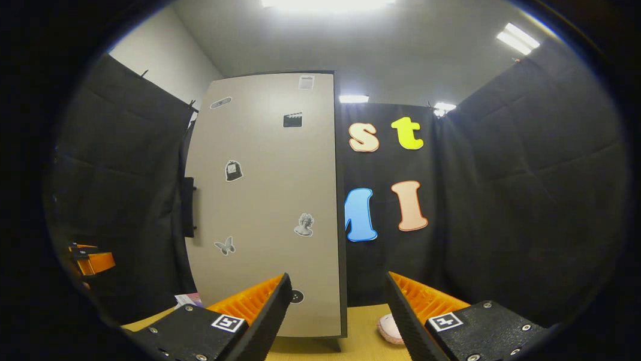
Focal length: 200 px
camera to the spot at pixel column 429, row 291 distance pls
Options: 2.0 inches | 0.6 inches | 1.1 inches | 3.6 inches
3.6 inches
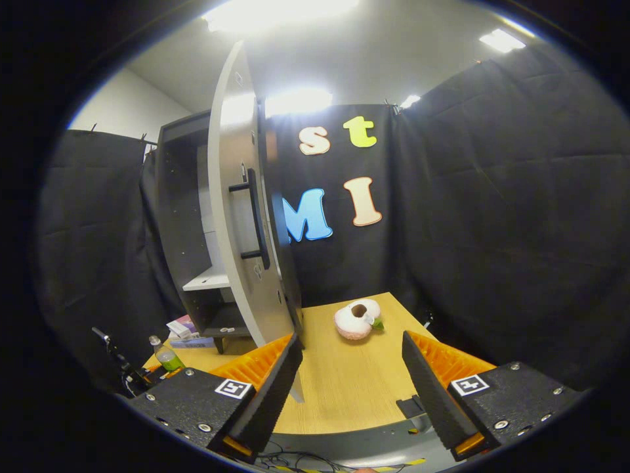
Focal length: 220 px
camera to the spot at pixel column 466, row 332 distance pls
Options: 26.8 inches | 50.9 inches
26.8 inches
